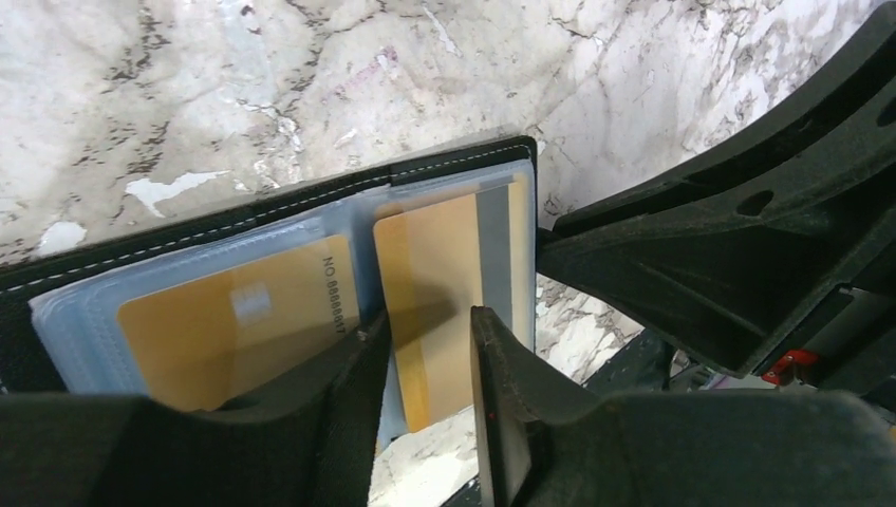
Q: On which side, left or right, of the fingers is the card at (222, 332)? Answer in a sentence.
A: It's left for the card at (222, 332).
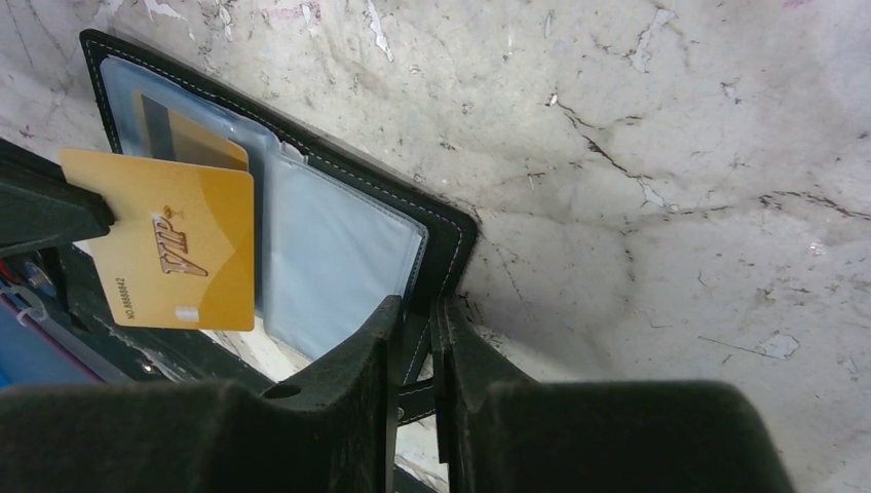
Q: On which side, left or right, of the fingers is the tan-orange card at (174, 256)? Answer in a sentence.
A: It's left for the tan-orange card at (174, 256).
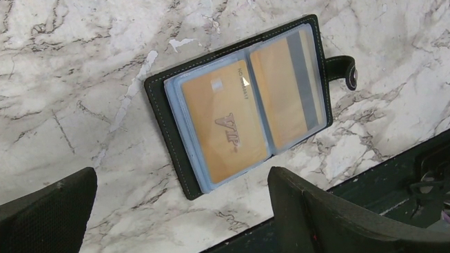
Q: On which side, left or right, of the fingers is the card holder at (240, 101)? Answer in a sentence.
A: It's right for the card holder at (240, 101).
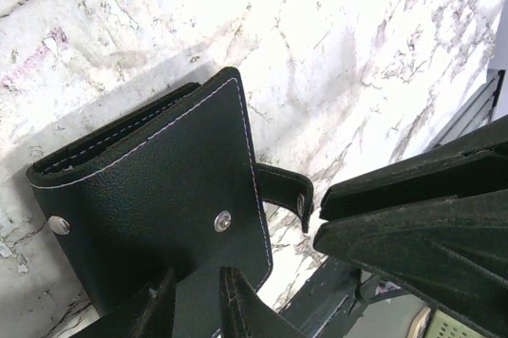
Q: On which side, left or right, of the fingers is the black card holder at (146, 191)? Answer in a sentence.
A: It's left for the black card holder at (146, 191).
